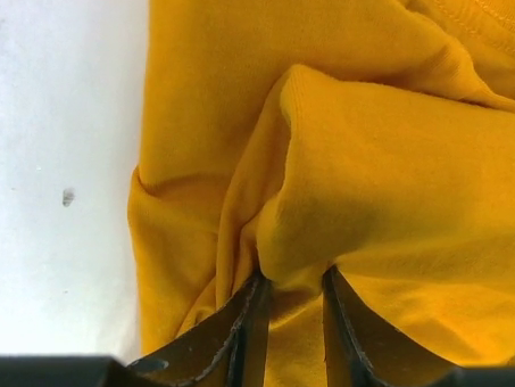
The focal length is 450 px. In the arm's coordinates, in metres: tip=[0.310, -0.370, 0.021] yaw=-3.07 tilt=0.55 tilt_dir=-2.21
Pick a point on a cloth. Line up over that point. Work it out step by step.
Cloth: at (425, 122)
Going straight down, the gripper lands at: (292, 281)
Error right in the picture ≈ 0.036 m
Error up in the picture ≈ 0.054 m
Picture right, in the arm's axes = (cos(yaw), sin(yaw)) = (cos(-3.07), sin(-3.07)) = (-0.997, -0.072)
Picture up, in the arm's axes = (-sin(yaw), cos(yaw)) = (0.072, -0.997)
Move = error right * picture right + error up * picture up = 0.036 * (-0.997, -0.072) + 0.054 * (0.072, -0.997) = (-0.032, -0.056) m
Target = tip + move = (0.310, -0.370) + (-0.032, -0.056) = (0.278, -0.426) m
Length of the move = sqrt((-0.032)^2 + (-0.056)^2) = 0.064 m
Lined up before moving (within 0.02 m)? 0.064 >= 0.02, so no
